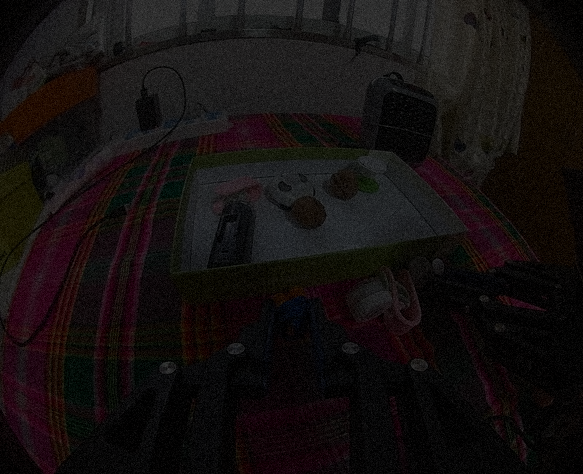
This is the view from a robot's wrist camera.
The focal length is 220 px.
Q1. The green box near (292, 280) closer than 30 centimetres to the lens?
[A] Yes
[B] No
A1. A

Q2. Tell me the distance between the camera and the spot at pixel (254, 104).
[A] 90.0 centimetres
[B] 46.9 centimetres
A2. B

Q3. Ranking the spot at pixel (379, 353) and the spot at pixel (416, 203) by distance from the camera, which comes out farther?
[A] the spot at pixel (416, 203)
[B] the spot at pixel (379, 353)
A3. A

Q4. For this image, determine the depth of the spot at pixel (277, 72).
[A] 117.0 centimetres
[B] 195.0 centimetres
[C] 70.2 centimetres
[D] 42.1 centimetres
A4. D

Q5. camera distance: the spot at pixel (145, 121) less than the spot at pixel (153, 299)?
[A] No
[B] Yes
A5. A

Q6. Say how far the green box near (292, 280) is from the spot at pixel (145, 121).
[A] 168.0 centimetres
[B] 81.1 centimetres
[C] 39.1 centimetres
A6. C

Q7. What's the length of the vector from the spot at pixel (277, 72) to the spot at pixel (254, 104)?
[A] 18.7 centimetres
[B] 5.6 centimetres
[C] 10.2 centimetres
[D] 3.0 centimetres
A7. C

